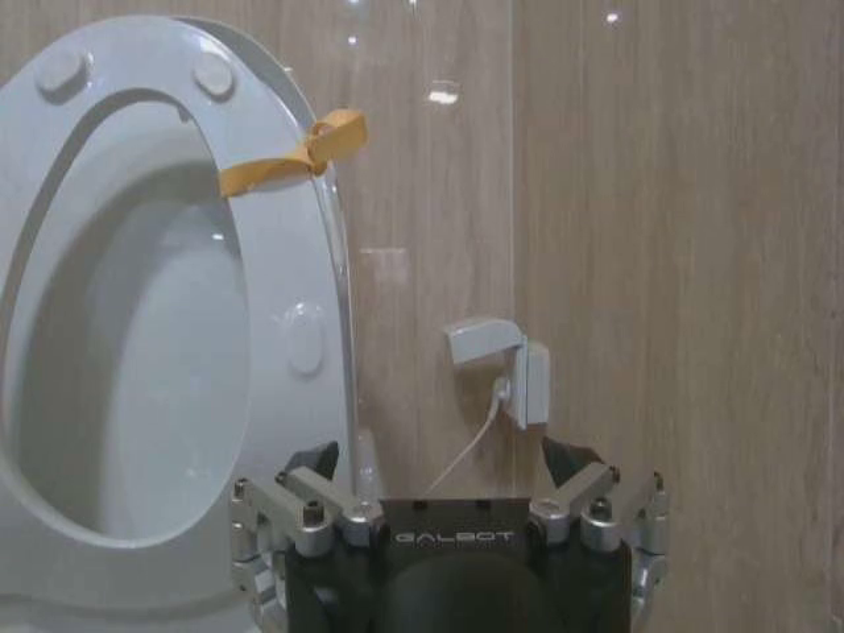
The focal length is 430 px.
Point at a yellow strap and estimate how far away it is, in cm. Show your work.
Location: (338, 135)
Edge pixels: (226, 197), (364, 123)
Span in the image = sqrt((364 - 226)^2 + (197 - 123)^2) = 157 px
Physical span ≈ 13.3 cm
Distance = focal length * physical span / span in the image = 430 * 13.3 / 157 = 36.4 cm
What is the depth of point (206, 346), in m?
0.455
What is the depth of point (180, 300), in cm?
45.8
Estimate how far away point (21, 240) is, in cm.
36.2
